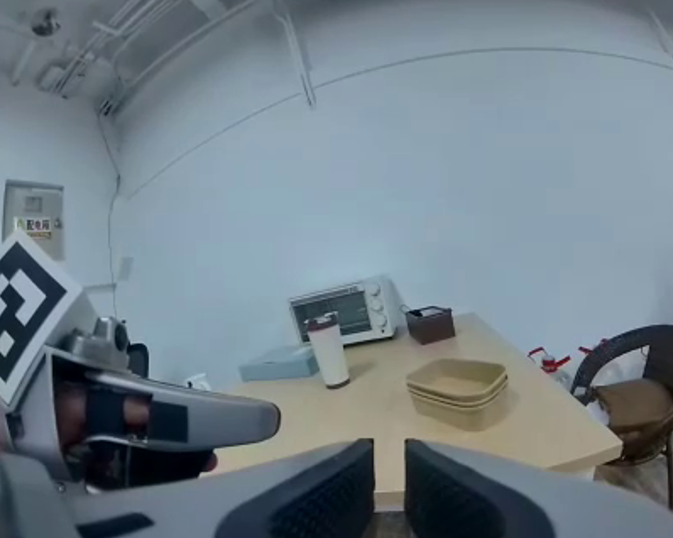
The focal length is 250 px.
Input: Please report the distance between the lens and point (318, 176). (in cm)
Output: 134.8 centimeters
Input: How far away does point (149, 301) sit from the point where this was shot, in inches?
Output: 72.1 inches
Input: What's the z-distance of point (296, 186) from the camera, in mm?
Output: 1389 millimeters
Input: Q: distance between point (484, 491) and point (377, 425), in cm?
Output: 39.9 centimeters
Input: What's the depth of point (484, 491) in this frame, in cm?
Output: 4.6 centimeters
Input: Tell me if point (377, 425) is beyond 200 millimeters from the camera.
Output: Yes
